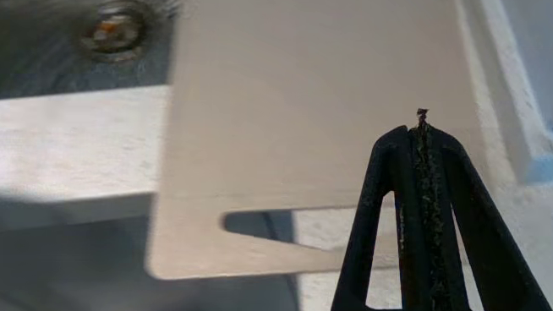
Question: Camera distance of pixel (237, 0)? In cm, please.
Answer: Roughly 49.8 cm.

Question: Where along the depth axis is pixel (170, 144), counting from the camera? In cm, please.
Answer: I'd say 43.6 cm.

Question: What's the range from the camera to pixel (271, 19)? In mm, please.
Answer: Approximately 481 mm.

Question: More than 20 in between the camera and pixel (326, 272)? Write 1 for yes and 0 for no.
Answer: 0

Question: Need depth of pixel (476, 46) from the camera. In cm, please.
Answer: Close to 43.0 cm.

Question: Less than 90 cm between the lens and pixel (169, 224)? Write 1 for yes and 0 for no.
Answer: 1

